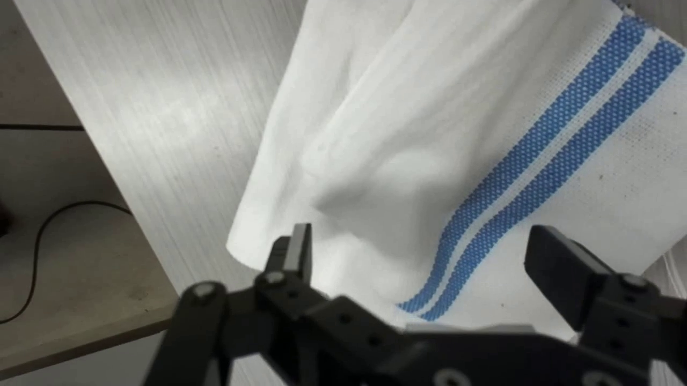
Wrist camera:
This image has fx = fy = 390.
What distance separates the surface at (486, 211) from the camera? Answer: Looks like 17.8 centimeters.
Camera distance of the towel at (375, 134)? Answer: Depth: 16.3 centimeters.
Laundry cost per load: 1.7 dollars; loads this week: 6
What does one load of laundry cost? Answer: One load of laundry costs 1.7 dollars.
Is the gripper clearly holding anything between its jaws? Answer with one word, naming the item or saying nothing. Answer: Nothing
How much distance separates the camera from the surface at (557, 80)? Answer: I'd estimate 15.7 centimeters.
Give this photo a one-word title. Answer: Towel
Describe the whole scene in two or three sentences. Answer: A white cloth with two blue stripes lies crumpled on a grey surface with a fine, brushed-looking grain. The black jaws of a gripper reach in from the bottom of the view. At the left, past the edge of the surface, a thin dark cable runs across a dull, brownish area.
Out of the surface at (425, 283) and the surface at (8, 265), which is closer in? Answer: The surface at (425, 283) is closest.
